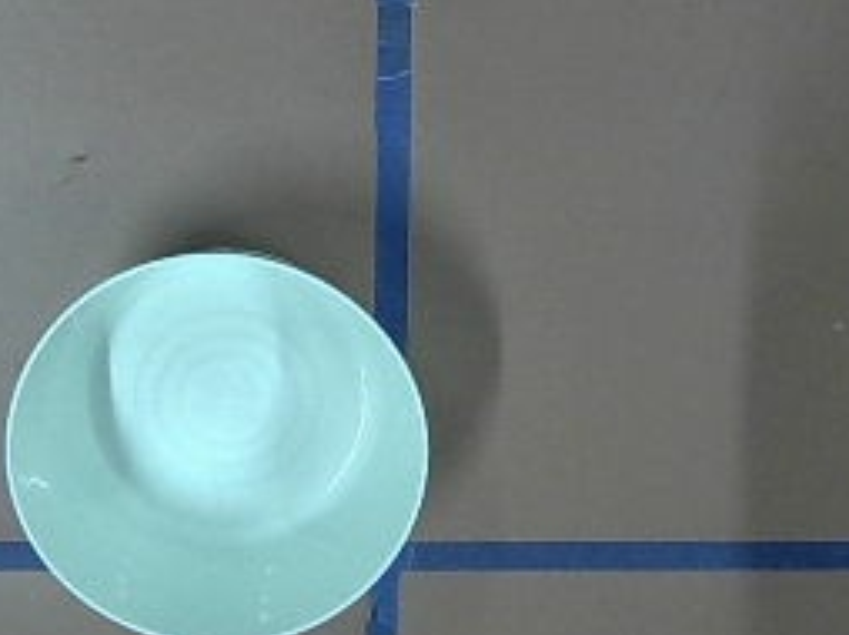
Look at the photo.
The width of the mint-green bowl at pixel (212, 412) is 12 cm.
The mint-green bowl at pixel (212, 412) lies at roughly 48 cm from the camera.
